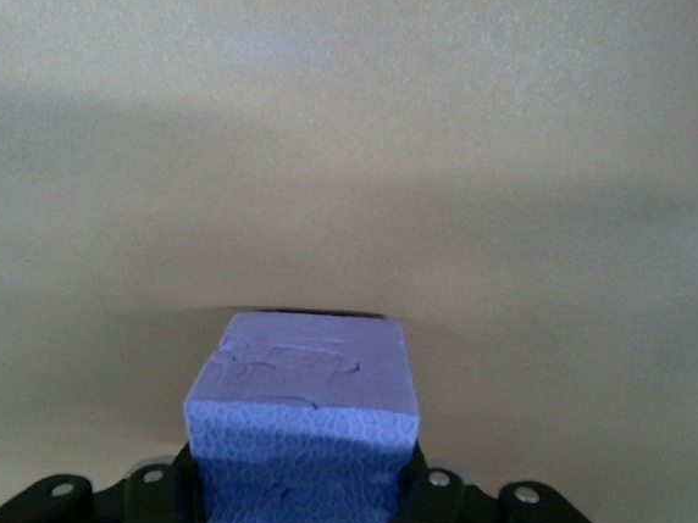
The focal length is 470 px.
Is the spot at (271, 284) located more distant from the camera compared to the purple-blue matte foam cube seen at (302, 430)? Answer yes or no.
yes

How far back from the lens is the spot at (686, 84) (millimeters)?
154 mm

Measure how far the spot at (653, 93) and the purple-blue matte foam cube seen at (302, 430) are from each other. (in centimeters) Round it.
15 cm

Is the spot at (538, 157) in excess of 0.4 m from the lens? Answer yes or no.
no

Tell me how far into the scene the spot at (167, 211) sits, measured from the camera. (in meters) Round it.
0.16 m

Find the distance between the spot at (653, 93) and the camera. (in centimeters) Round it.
15 cm

